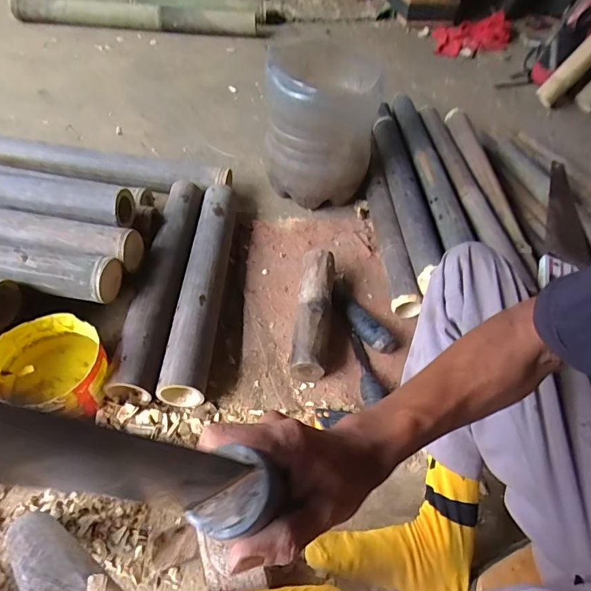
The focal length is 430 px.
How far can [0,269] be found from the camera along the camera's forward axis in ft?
2.224

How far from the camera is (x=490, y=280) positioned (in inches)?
21.01

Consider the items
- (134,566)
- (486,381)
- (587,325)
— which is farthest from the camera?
(134,566)

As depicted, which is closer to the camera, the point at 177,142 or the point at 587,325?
the point at 587,325

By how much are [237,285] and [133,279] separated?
188 millimetres

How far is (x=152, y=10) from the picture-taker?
1.615m

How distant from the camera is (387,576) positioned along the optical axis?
0.489 metres

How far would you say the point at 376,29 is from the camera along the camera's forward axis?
183.1 centimetres

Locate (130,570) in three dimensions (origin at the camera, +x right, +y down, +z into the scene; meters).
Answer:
(-0.209, 0.349, 0.533)

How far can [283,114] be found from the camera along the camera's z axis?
849 millimetres

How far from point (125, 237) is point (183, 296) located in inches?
5.28

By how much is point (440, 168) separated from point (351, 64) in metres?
0.311

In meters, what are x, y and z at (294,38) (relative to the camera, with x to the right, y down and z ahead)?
(-0.001, -1.026, 1.766)

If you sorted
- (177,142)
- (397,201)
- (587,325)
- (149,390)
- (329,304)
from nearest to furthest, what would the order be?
(587,325) < (149,390) < (329,304) < (397,201) < (177,142)

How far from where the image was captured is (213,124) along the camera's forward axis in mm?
1212

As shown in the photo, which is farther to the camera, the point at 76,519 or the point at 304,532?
the point at 76,519

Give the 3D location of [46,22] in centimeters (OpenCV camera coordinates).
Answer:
(-88.1, -96.5, 160.2)

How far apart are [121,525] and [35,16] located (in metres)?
1.775

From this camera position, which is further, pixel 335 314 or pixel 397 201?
pixel 397 201

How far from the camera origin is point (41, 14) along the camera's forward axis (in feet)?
5.207

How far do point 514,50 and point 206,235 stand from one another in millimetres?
1208

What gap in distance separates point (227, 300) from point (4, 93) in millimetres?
983

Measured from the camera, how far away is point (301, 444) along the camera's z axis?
227 millimetres
